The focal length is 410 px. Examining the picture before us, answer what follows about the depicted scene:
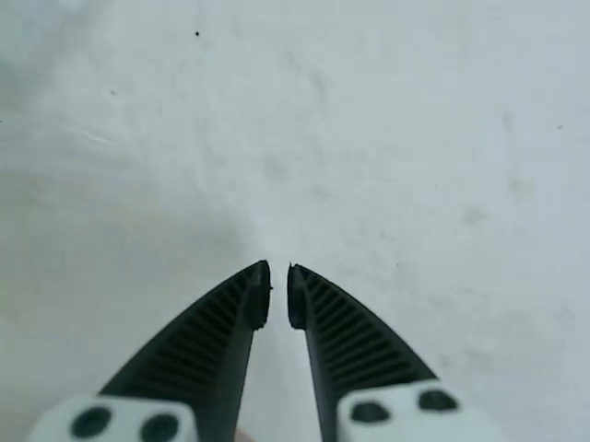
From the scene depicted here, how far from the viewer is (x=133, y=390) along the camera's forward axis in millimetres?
84

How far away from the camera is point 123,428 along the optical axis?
70mm

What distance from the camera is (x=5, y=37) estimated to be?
0.143 m

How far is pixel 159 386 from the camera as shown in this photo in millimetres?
86

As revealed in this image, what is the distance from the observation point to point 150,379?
8.7 centimetres

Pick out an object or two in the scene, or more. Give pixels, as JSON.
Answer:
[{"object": "table", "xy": [369, 110]}]

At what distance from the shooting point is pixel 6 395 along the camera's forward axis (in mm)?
173
